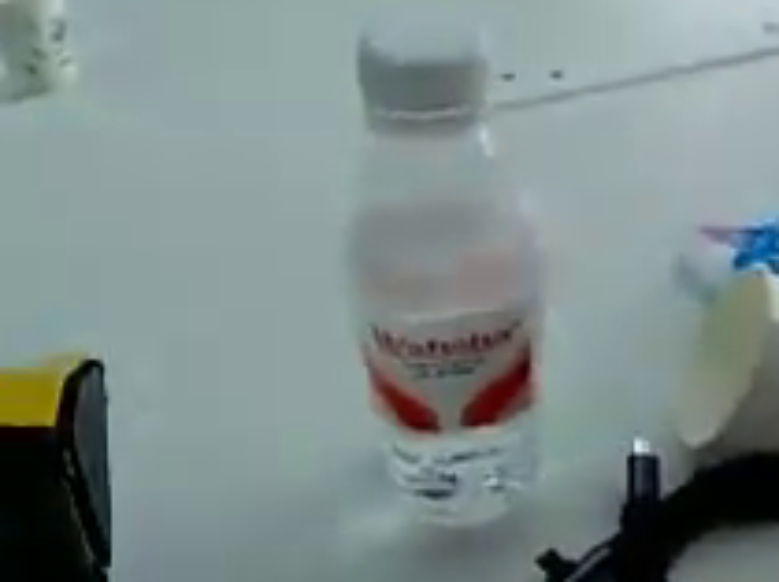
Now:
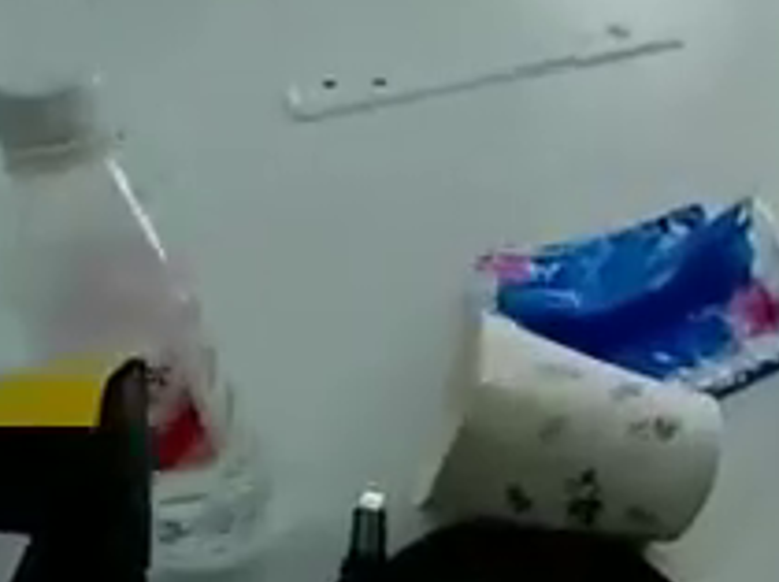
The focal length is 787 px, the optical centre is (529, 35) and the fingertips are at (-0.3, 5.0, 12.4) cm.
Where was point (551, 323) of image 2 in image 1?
out of view
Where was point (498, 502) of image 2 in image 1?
[776, 434]
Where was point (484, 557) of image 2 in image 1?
[744, 491]
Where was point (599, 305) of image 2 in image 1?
out of view
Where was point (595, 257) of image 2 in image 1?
out of view
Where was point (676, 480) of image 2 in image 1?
out of view
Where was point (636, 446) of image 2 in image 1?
out of view
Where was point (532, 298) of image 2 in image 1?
[762, 260]
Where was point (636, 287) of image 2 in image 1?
out of view
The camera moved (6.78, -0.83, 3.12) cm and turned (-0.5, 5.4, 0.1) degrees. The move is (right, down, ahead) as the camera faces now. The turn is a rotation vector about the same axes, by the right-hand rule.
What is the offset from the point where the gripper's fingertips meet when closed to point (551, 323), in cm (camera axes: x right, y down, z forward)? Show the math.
Match in image 1: out of view, so can't triangulate
Depth: about 29.0 cm
Right of the camera: about 0.9 cm
Down from the camera: about 11.1 cm
Offset = (right, down, depth) - fingertips = (0.9, 11.1, 29.0) - (-0.3, 5.0, 12.4) = (1.2, 6.1, 16.6) cm
If I closed now, would that point be between the fingertips? no
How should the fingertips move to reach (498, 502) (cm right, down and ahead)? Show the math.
Match in image 1: (776, 434)
Lens distortion: too large to triangulate
Depth: about 19.8 cm
Right of the camera: about -0.9 cm
Down from the camera: about 13.5 cm
Offset = (right, down, depth) - fingertips = (-0.9, 13.5, 19.8) - (-0.3, 5.0, 12.4) = (-0.6, 8.5, 7.4) cm
If I closed now, would that point be between the fingertips? no
